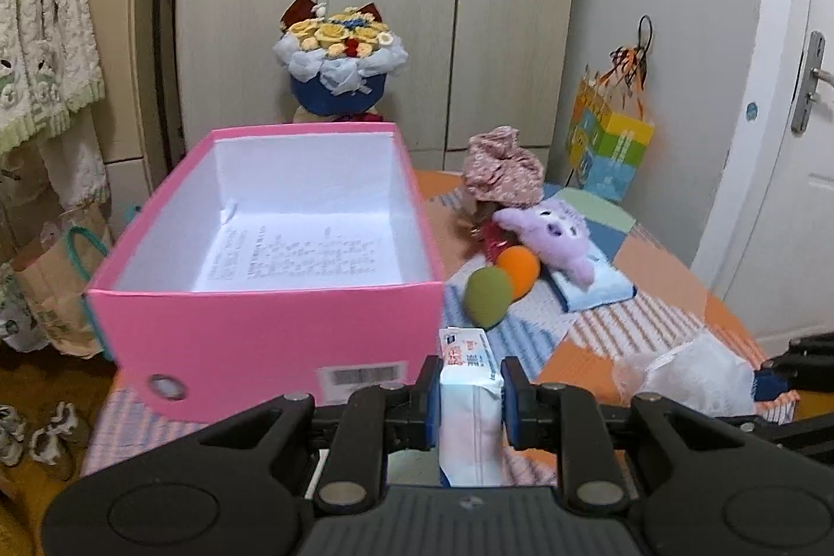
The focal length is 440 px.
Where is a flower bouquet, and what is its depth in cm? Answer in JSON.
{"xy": [340, 60], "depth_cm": 71.7}
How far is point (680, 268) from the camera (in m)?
0.489
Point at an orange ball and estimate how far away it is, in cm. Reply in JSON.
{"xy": [518, 270], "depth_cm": 39.1}
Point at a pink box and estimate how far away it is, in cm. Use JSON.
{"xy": [264, 325], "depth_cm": 20.3}
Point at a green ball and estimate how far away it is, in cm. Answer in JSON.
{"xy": [490, 298], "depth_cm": 35.5}
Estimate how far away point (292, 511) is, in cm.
5.2
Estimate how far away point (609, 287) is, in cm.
40.1
